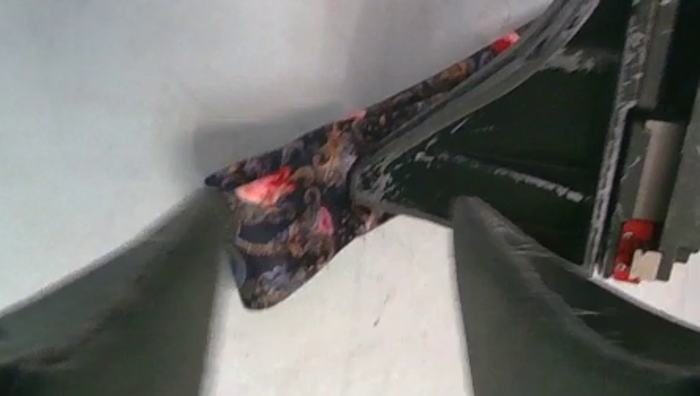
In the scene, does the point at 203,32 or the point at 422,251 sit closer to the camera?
the point at 203,32

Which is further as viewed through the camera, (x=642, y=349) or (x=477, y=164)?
(x=477, y=164)

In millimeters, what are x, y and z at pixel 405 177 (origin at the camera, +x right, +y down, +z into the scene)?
(17, -7, 214)

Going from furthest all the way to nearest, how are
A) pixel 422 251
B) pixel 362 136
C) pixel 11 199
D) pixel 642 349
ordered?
pixel 422 251 > pixel 362 136 > pixel 11 199 > pixel 642 349

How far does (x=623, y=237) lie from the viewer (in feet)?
0.612

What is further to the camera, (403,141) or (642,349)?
(403,141)

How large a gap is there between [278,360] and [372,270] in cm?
4.7

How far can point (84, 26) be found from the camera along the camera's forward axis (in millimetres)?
187

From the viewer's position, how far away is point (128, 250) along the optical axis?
0.362 ft

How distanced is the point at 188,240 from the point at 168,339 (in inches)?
0.71

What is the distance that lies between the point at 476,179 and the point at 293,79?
0.070 m

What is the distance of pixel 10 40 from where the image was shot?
6.95 inches

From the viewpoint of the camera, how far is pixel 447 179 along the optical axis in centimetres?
21.0

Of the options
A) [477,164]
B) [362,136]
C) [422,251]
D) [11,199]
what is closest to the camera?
[11,199]

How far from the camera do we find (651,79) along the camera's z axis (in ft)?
0.550

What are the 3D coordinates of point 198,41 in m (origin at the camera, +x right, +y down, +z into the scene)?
(-0.047, -0.049, 0.207)

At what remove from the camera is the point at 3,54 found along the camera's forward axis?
0.176m

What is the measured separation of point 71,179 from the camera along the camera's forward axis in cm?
18.9

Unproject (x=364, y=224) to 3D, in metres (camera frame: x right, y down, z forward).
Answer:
(0.005, 0.009, 0.232)

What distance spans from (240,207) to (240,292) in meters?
0.026

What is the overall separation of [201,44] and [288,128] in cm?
4.0

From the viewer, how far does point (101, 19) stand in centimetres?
19.0

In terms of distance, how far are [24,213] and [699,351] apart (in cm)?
16.7
